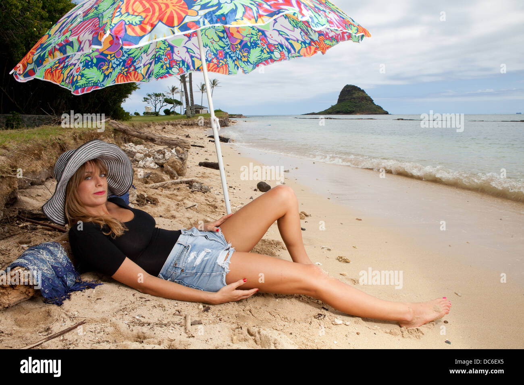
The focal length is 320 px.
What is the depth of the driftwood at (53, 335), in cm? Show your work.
Opposite edges: (24, 349), (86, 321)
Actual size ≈ 40.6 cm
Apparent size = √((86 - 24)² + (349 - 321)²) = 68 px
Distance from the camera = focal length × actual size / apparent size = 320 × 40.6 / 68 = 191.1 cm
